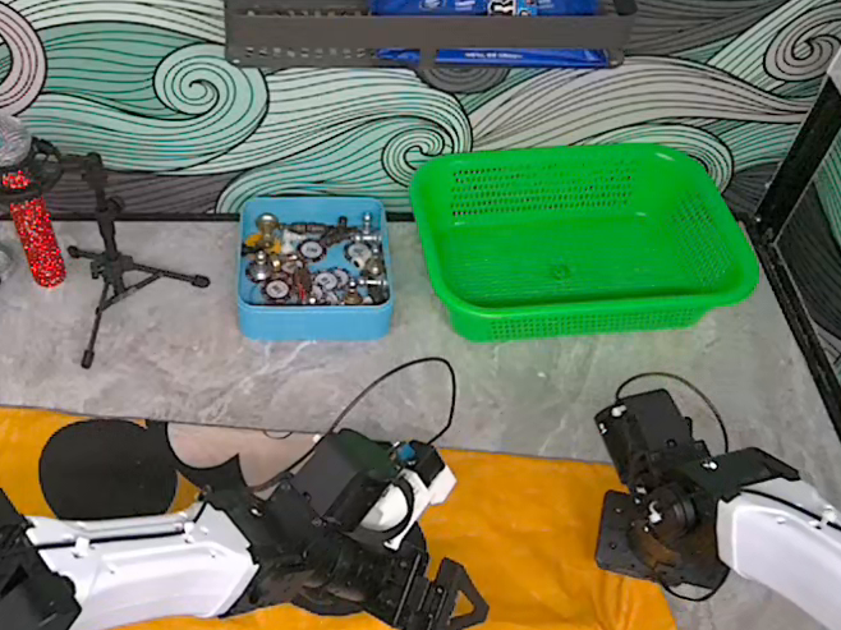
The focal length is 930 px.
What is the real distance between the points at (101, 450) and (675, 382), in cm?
57.1
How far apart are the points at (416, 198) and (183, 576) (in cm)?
67.0
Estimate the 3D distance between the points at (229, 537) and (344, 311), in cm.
51.2
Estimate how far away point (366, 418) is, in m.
1.038
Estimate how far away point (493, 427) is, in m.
1.033
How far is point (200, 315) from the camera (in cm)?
114.9
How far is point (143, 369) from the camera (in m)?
1.085
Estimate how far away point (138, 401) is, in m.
1.057
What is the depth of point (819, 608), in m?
0.550
